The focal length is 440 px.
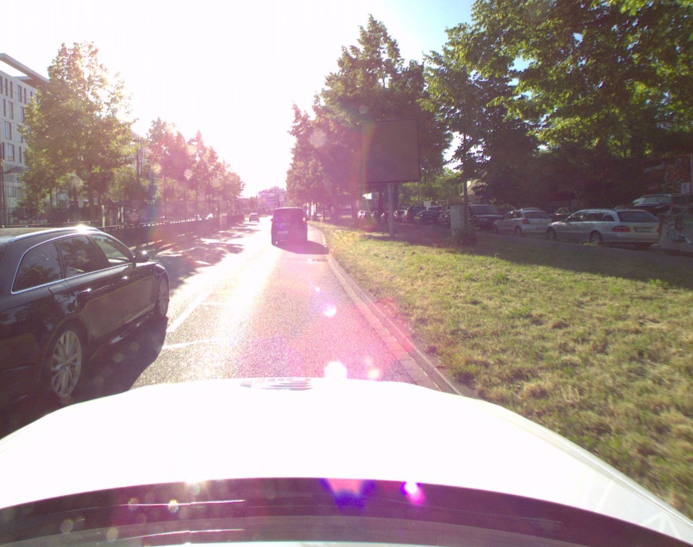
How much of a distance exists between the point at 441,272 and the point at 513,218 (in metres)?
16.4

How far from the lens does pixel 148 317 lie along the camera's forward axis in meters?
5.54

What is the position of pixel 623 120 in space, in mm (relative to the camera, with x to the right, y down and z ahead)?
(4579, -2586, 8080)

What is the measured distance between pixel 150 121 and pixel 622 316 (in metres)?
22.1

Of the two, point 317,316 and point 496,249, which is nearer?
point 317,316

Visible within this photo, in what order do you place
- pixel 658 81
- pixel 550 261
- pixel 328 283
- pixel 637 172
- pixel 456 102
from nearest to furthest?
pixel 658 81 → pixel 328 283 → pixel 550 261 → pixel 456 102 → pixel 637 172

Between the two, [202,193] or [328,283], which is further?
[202,193]

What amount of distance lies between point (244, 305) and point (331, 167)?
29.5 metres

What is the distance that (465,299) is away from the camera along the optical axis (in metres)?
7.02

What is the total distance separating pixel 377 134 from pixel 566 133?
453 inches

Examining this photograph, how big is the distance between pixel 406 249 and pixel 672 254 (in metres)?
7.08

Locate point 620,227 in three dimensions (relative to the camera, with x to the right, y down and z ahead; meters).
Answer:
(9.33, -1.70, 17.25)

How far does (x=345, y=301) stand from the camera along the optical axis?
8024 mm

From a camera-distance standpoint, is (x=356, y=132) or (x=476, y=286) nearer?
(x=476, y=286)

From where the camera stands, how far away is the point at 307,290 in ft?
29.9

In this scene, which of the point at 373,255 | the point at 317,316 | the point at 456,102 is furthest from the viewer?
the point at 456,102

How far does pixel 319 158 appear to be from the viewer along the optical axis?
31.5m

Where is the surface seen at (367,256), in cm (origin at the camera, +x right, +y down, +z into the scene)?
(51, -50, 1320)

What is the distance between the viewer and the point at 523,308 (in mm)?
6043

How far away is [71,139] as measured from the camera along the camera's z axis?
1230 centimetres

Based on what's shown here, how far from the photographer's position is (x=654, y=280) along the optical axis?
26.8 ft

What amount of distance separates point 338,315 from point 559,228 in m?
16.5

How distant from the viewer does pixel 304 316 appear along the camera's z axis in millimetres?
6848
